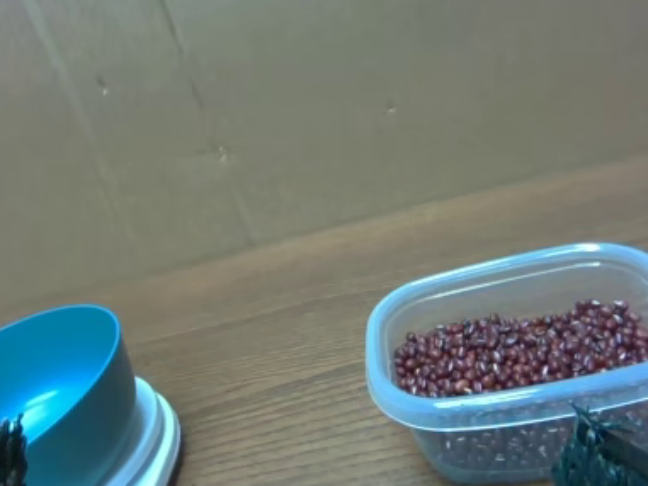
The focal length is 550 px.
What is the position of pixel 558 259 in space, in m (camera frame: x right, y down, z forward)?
(0.137, 0.009, 0.330)

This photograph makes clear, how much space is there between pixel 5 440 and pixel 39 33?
59.4 centimetres

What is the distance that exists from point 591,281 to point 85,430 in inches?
11.62

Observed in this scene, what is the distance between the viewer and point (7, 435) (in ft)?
0.284

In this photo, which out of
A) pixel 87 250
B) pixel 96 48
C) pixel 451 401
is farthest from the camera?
pixel 87 250

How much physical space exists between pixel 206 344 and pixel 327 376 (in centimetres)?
13.9

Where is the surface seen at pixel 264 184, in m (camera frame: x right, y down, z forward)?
(-0.068, -0.066, 0.624)

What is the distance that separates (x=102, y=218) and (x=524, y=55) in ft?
1.638

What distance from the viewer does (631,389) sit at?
0.763 feet

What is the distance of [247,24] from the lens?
552mm

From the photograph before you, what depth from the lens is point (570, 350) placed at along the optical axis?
303mm

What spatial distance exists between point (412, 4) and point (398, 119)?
11.2 cm

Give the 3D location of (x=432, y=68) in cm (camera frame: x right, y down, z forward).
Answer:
(10.9, -17.5, 56.2)

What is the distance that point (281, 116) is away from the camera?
590 mm

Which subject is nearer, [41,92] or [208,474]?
[208,474]

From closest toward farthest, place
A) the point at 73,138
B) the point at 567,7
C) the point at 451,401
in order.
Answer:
the point at 451,401, the point at 567,7, the point at 73,138

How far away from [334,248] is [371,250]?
47 millimetres

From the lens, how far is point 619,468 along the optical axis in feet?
0.265

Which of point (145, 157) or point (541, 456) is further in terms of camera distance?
point (145, 157)

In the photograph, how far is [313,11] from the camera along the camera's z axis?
54.4 cm

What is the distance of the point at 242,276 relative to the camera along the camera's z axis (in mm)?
596

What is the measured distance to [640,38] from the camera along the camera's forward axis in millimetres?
539

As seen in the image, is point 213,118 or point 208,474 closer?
point 208,474
